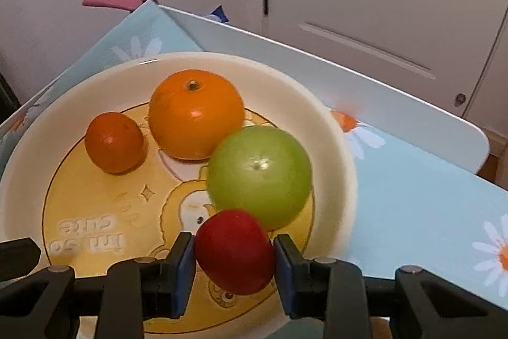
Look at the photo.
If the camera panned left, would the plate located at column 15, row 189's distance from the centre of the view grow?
No
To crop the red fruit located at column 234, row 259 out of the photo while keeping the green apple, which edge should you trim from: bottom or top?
Bottom
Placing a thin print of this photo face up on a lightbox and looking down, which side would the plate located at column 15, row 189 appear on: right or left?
Left
